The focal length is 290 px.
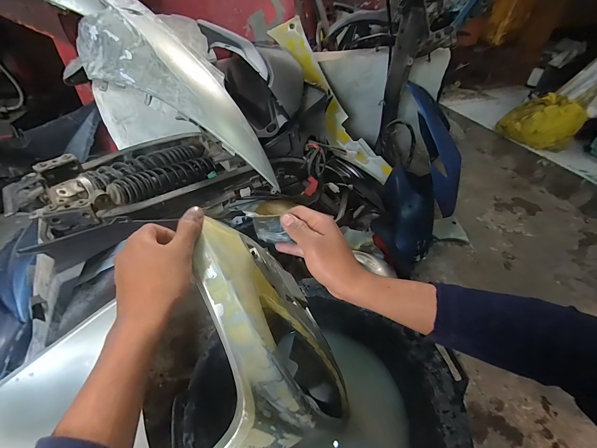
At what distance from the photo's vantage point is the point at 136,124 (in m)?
0.84

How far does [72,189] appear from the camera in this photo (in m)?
0.50

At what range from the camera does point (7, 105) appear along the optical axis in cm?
105.2

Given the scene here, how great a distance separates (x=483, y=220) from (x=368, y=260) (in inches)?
22.47

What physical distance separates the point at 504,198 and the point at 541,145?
13.35 inches

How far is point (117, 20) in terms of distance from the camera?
624 millimetres

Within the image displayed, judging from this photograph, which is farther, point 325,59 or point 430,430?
point 325,59

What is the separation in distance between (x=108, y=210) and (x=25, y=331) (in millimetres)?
430

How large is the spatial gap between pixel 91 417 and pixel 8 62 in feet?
4.32

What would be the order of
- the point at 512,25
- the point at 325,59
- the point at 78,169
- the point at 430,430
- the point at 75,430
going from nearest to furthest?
the point at 75,430 → the point at 430,430 → the point at 78,169 → the point at 325,59 → the point at 512,25

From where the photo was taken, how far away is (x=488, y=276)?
89.5cm

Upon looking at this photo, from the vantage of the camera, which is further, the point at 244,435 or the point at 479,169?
the point at 479,169

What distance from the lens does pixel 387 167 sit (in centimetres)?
94.2

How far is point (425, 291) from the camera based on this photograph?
0.30 meters

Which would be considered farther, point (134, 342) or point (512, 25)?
point (512, 25)

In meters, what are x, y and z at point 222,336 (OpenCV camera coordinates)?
(-0.084, 0.127, 0.323)

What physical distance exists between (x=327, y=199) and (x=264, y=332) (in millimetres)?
744

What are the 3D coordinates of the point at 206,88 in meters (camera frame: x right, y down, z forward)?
(-0.185, -0.273, 0.585)

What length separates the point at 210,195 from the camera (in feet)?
1.97

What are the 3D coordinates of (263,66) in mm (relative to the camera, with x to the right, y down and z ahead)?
(-74, -335, 613)

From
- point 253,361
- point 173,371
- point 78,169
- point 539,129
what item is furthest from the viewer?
point 539,129

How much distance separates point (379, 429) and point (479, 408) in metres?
0.24

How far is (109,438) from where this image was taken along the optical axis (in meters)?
0.20
